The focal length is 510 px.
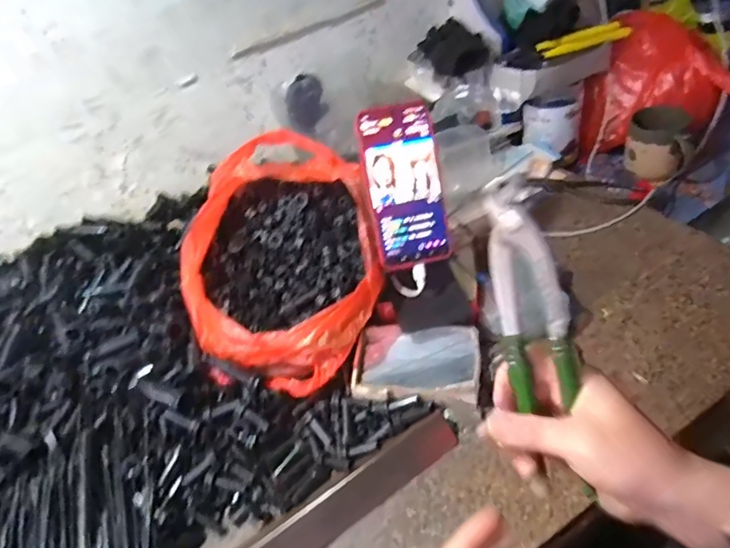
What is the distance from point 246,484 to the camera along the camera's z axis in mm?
471

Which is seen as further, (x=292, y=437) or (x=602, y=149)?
(x=602, y=149)

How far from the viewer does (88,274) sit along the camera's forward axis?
0.697 meters

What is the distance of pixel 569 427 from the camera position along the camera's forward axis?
0.279 meters

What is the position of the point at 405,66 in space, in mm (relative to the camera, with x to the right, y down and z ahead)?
(69, -351, 859)

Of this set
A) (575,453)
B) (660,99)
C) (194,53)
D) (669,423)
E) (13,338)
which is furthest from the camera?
(660,99)

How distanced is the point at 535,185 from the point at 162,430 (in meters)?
0.602

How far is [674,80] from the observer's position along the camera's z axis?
0.791m

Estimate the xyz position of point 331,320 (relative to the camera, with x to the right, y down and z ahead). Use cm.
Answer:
(-3.3, 4.7, 51.2)

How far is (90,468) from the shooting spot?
0.481 metres

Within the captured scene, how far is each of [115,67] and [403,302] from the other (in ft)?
1.614

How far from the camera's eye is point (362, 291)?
51.2 cm

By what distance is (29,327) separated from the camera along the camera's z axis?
24.81 inches

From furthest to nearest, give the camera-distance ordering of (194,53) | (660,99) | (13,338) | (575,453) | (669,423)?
(660,99) → (194,53) → (13,338) → (669,423) → (575,453)

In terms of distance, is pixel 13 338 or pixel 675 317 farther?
pixel 13 338

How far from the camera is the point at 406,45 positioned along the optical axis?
84.5 centimetres

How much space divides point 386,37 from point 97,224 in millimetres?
538

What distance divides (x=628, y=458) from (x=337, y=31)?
0.742 metres

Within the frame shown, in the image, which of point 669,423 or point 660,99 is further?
point 660,99

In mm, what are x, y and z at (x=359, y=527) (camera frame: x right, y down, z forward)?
(-4, 223, 447)

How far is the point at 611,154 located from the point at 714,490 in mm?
724

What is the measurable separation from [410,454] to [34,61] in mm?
645

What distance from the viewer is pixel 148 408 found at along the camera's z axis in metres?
0.518
